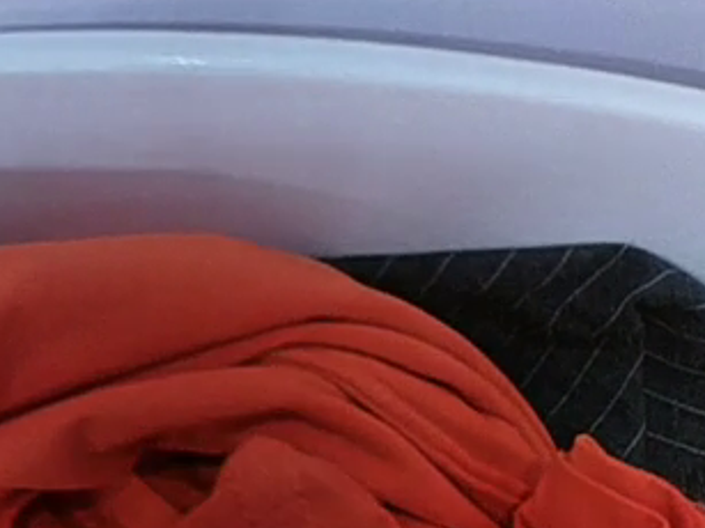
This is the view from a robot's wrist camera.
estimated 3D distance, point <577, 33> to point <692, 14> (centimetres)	3
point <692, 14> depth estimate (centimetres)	18
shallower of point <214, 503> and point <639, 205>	point <214, 503>
